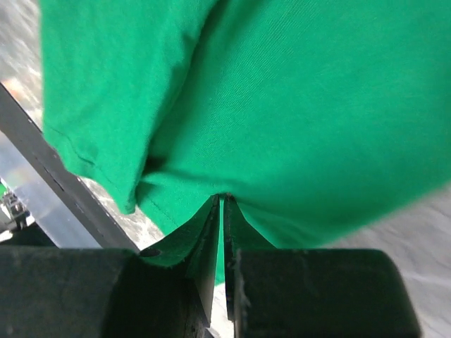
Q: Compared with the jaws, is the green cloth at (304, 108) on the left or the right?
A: right
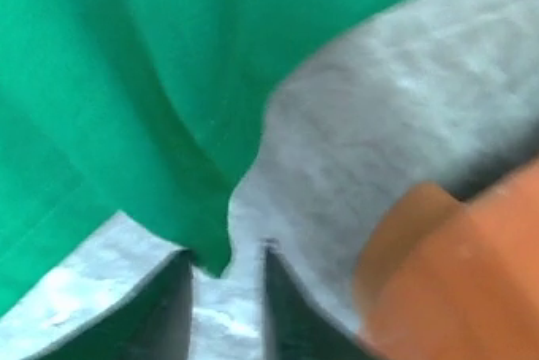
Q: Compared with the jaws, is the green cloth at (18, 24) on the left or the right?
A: left
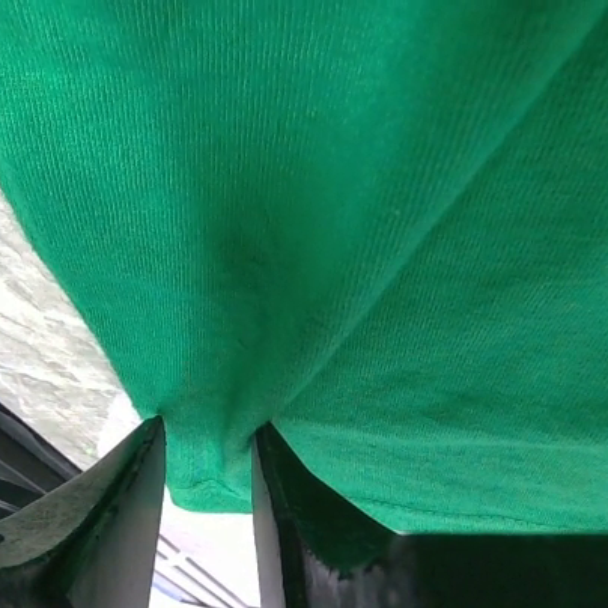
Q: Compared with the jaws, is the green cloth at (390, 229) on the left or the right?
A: right
